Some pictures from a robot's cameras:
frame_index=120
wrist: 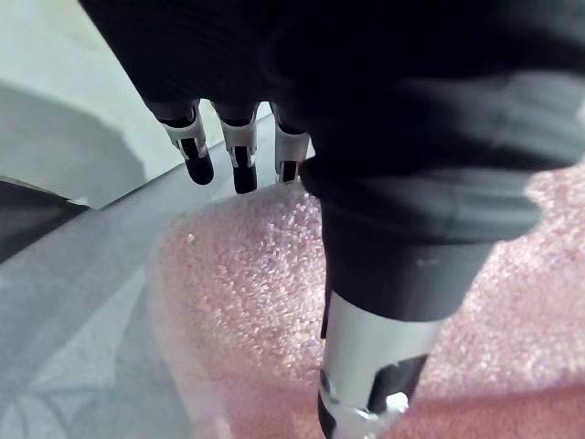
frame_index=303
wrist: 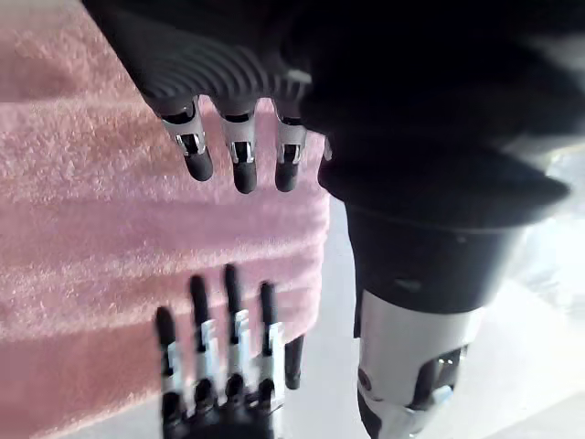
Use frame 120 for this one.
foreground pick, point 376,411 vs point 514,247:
point 376,411
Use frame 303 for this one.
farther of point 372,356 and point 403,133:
point 372,356
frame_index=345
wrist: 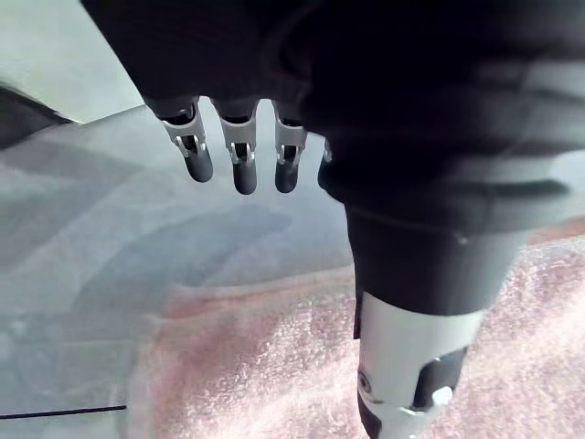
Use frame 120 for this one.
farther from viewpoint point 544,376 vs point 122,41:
point 544,376
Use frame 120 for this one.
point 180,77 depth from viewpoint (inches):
2.8
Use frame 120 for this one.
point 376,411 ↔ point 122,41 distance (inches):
4.0
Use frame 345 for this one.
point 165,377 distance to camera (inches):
8.3
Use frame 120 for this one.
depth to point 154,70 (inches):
2.8
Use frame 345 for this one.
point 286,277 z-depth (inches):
7.8
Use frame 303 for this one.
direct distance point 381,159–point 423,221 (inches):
0.7
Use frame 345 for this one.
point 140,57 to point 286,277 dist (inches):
6.2
